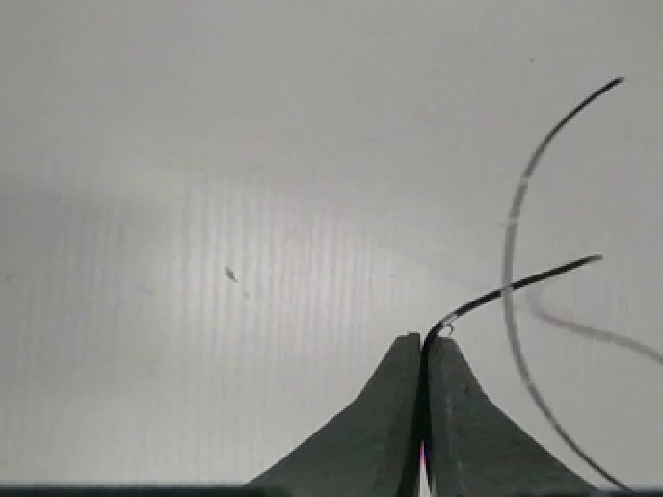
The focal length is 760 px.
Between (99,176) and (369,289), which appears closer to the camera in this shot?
(99,176)

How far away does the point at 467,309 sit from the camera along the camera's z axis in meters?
0.37

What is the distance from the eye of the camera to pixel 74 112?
304 millimetres

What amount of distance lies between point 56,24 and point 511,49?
0.661 ft

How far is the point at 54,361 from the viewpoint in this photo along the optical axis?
308 mm

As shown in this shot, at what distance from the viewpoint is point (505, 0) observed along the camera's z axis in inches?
14.23

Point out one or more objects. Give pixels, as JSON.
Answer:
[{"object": "dark cable", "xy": [515, 203]}]

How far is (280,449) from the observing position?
339mm

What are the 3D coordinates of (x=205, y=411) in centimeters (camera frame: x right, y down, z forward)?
(-5.2, 6.9, 32.8)

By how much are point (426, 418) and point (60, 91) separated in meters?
0.24

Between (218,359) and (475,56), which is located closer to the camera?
(218,359)

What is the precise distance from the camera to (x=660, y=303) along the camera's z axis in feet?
1.34

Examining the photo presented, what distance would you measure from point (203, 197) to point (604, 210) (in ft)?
0.69

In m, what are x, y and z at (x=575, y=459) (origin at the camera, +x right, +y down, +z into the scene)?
(0.132, 0.115, 0.395)

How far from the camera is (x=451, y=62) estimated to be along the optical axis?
354 mm

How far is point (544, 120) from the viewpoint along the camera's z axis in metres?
0.37

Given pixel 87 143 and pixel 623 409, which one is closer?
pixel 87 143

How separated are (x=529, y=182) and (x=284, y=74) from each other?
5.23 inches
